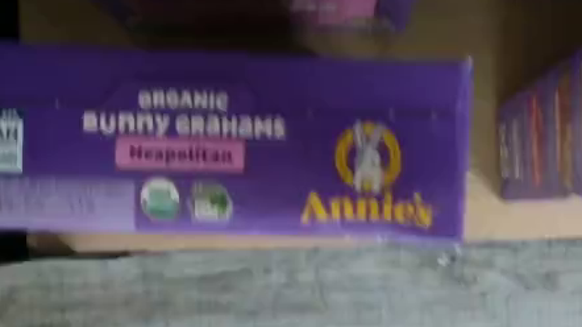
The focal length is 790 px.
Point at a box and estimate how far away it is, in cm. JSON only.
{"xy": [67, 139], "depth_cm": 19.4}
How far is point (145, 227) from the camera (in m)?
0.193
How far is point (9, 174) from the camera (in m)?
0.195
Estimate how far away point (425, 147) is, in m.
0.188
